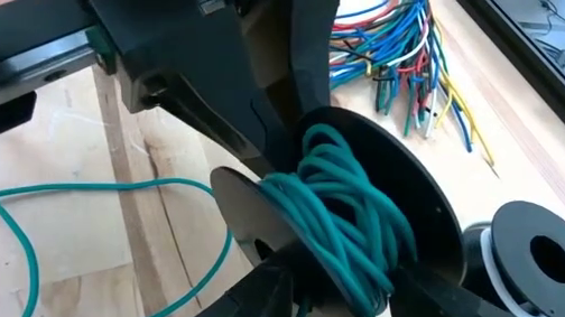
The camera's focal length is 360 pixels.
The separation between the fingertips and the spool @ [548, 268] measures 135 millimetres.
